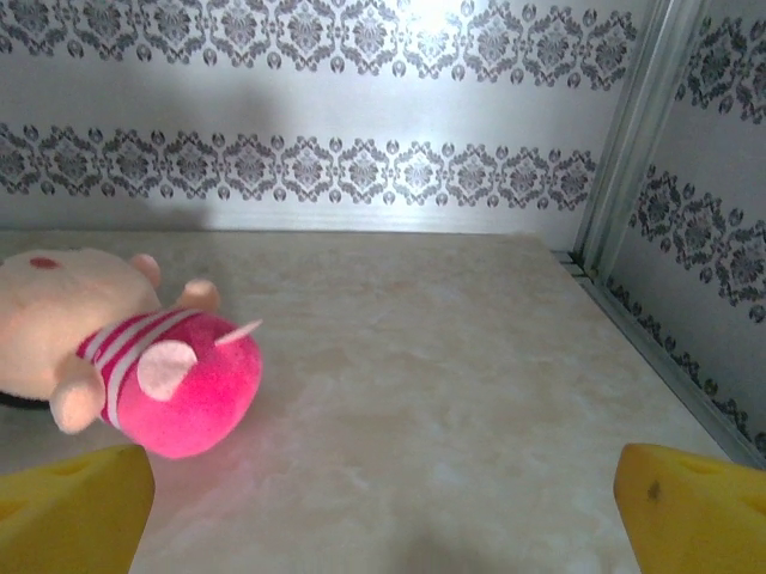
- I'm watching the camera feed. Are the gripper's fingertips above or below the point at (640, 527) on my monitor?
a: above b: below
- a
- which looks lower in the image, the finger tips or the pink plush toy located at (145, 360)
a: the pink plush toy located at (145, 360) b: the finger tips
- b
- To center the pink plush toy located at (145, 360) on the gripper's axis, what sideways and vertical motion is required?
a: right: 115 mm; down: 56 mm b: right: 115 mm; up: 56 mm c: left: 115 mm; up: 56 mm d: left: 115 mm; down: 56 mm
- d
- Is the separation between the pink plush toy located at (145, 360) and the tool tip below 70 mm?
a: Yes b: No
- b
